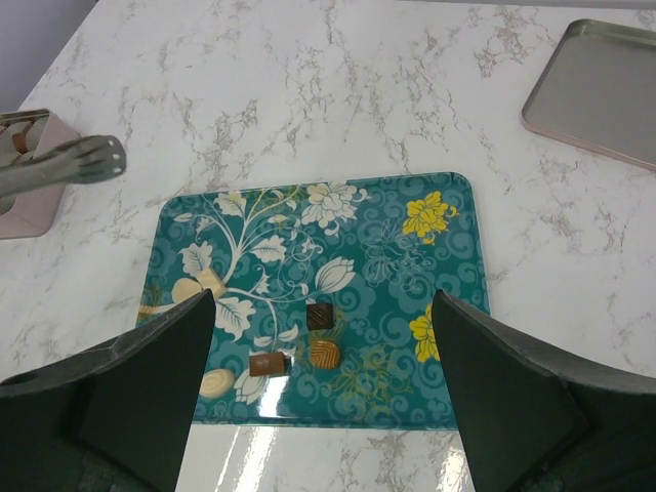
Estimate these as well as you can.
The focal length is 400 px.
The camera sees pixel <272, 272> at a depth of 45.2 cm.
From the viewpoint of this photo, pixel <534, 326> is 37.9 cm away.
The picture puts pixel <401, 246> at a depth of 43.4 cm.
Pixel <205, 265> sits 47.4 cm from the camera.
Relative to the camera, pixel <576, 183> sits at a depth of 42.8 cm.
The scene depth at pixel <281, 298> is 43.7 cm.
The range from the camera to pixel <218, 458> is 38.9 cm.
